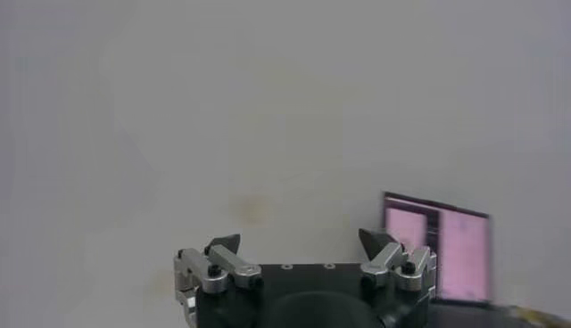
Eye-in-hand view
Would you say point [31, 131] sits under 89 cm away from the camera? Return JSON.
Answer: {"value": true}
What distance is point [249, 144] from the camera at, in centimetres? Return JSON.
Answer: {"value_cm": 69.5}
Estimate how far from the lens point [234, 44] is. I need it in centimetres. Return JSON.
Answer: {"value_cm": 70.7}
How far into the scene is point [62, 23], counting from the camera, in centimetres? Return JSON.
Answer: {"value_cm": 57.4}
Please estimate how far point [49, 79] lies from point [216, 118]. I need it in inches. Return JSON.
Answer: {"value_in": 12.8}
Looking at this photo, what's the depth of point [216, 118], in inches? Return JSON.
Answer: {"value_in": 26.5}
